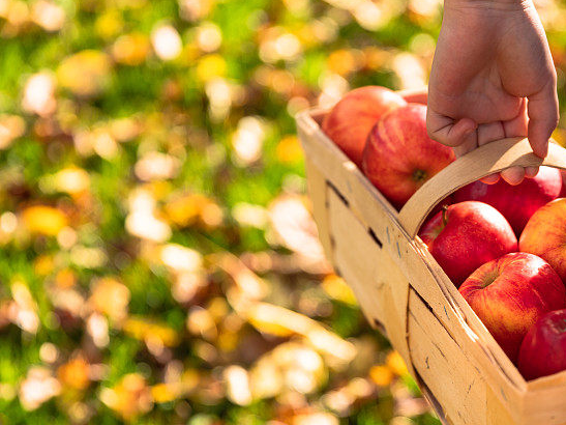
Query: Of point <49, 421> and point <488, 50>, which is a longer way from the camera?
A: point <49, 421> B: point <488, 50>
Result: A
Query: Length of the straight line joining the basket handle seen at <484, 168> and the red apple seen at <513, 296>?
A: 0.12m B: 0.25m C: 0.06m D: 0.54m
Result: A
Query: In this picture, how far from the camera is the red apple seen at <513, 296>?
A: 0.95m B: 0.61m C: 0.25m D: 0.39m
Result: A
Query: For my depth test, please say which of point <525, 291> and point <301, 394> is the farther object.
A: point <301, 394> B: point <525, 291>
Result: A
Query: Taking depth into account, what's the distance between point <49, 421> and point <488, 50>?
A: 0.65m B: 1.87m C: 0.93m D: 1.32m
Result: A
Query: How much distance separates the camera from the basket handle?
A: 0.27m B: 1.01m C: 0.42m D: 0.65m
Result: B
Query: If I drew a straight line from point <301, 394> to point <525, 291>, how long would it be?
A: 0.46m B: 0.28m
Result: A
